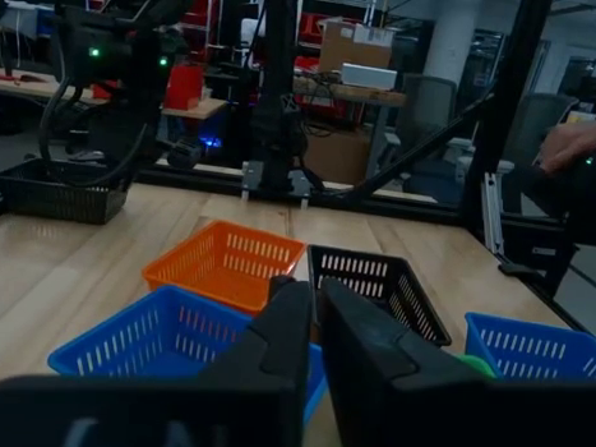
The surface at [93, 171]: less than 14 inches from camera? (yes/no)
no
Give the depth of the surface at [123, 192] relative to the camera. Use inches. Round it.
24 inches
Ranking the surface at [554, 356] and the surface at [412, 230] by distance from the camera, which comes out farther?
the surface at [412, 230]
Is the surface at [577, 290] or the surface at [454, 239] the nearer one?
the surface at [454, 239]
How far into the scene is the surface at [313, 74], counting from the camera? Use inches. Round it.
98 inches
